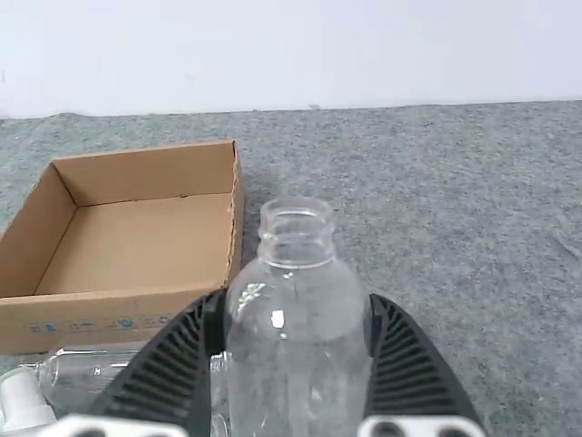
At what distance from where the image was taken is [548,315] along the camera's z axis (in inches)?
10.29

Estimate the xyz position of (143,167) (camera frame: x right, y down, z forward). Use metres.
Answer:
(-0.136, -0.044, 0.356)

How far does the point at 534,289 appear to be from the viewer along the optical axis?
276mm

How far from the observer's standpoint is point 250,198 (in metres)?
0.371

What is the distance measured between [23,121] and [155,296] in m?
0.420

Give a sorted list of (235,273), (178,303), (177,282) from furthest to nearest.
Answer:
(177,282), (235,273), (178,303)

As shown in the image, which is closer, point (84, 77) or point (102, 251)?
point (102, 251)

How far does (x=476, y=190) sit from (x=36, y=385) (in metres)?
0.343

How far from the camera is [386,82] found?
0.458 meters

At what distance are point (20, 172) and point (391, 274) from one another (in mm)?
392

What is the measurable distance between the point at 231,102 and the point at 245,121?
0.108 ft

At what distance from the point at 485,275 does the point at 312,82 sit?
28.6 centimetres

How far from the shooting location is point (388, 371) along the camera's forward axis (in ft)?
0.310

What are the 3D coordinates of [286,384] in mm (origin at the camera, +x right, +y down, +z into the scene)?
(-4, 47, 117)

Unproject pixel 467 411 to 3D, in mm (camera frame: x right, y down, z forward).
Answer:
(32, 37, 79)

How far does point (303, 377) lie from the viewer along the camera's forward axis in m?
0.117

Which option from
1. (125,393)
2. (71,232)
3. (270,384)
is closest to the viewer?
(125,393)

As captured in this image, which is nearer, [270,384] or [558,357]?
[270,384]

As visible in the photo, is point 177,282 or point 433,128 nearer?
point 177,282

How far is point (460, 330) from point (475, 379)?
3.1cm

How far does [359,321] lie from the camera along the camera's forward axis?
117mm

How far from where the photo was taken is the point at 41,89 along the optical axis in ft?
1.622

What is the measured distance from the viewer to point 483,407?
0.731 ft
